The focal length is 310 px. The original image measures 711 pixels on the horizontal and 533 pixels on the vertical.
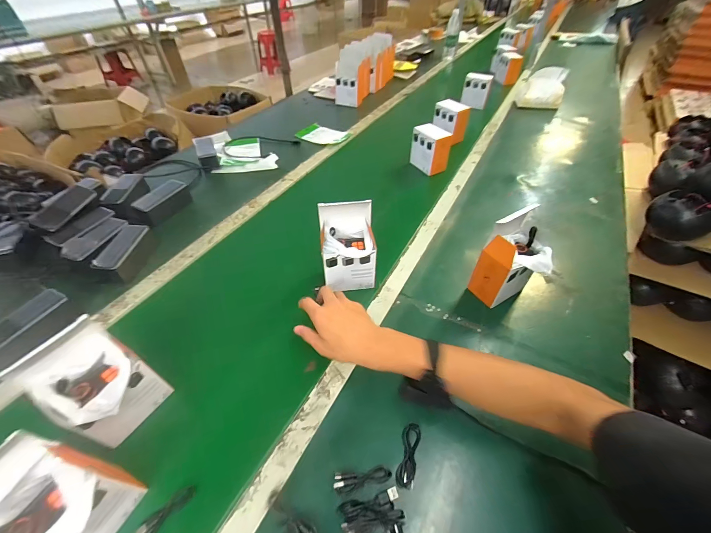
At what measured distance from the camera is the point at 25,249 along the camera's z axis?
640 millimetres

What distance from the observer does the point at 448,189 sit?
863 millimetres

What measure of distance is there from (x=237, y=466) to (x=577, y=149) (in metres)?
1.32

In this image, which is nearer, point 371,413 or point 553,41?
point 371,413

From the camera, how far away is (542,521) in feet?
1.27

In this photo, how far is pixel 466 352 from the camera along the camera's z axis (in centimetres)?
39.3

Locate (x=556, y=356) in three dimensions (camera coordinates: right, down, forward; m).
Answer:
(0.335, 0.150, 0.515)

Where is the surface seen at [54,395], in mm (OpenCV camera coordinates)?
(-348, 150, 357)

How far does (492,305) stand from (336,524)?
41.5 centimetres

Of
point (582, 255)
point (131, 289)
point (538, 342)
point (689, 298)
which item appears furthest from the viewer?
point (689, 298)

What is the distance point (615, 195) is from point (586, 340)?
0.54 metres

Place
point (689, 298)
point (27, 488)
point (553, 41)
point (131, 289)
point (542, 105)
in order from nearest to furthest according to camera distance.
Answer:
point (27, 488) < point (131, 289) < point (689, 298) < point (542, 105) < point (553, 41)

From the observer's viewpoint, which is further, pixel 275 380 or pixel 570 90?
pixel 570 90

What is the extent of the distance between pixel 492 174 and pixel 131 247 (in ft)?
3.05

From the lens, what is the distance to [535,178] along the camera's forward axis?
2.904ft

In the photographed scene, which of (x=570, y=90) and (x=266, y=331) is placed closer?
(x=266, y=331)

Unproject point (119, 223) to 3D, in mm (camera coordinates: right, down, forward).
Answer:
(-519, -95, 679)

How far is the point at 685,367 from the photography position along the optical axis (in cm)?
76.3

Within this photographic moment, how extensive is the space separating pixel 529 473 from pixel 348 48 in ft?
4.87

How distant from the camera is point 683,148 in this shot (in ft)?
3.26

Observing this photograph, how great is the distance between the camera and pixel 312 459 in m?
0.41

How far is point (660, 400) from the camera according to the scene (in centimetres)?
81.3

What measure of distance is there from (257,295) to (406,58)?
5.550ft
